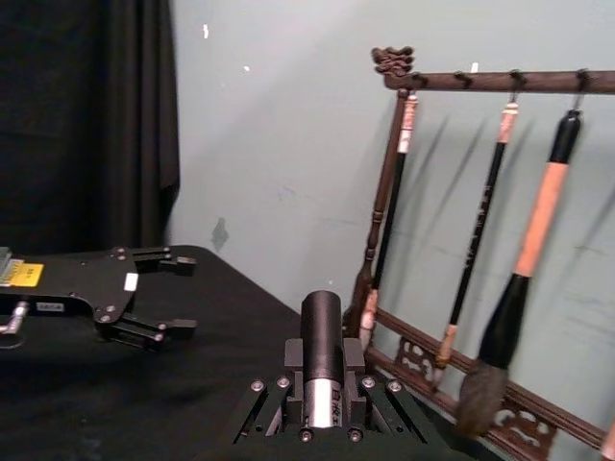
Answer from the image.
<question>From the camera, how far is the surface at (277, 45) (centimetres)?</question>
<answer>60.9 centimetres.</answer>
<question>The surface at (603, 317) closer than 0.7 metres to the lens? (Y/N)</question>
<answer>Y.</answer>
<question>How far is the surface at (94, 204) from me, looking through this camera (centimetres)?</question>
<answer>89.1 centimetres.</answer>
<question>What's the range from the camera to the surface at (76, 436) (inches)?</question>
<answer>12.6 inches.</answer>
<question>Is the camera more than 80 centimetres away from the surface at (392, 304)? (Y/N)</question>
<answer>N.</answer>
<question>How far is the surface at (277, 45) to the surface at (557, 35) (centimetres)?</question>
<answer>41.4 centimetres.</answer>
